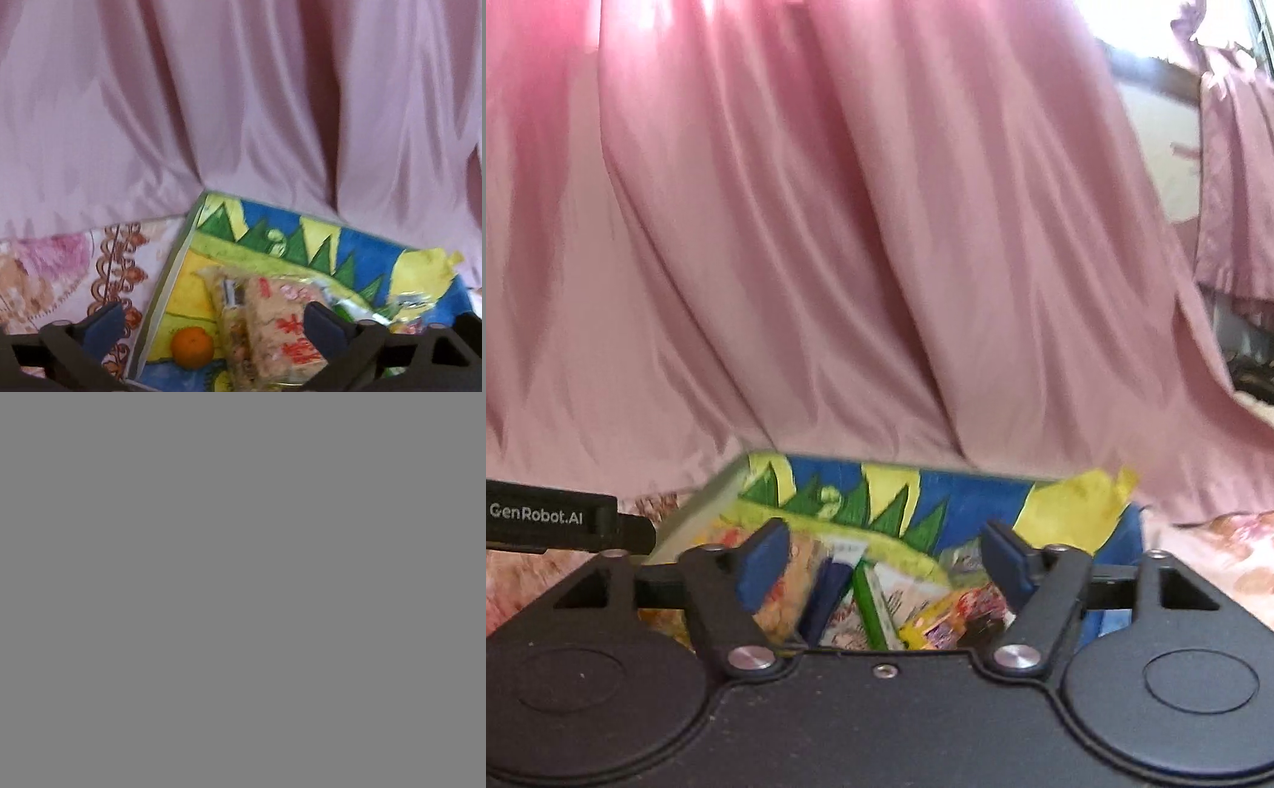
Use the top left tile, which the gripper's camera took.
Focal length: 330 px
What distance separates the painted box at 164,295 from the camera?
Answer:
around 0.26 m
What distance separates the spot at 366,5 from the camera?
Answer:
around 0.34 m
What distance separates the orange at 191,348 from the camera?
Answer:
around 0.22 m
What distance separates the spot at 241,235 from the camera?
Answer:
around 0.37 m
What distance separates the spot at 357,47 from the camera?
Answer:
around 0.37 m
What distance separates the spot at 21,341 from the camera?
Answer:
around 0.07 m
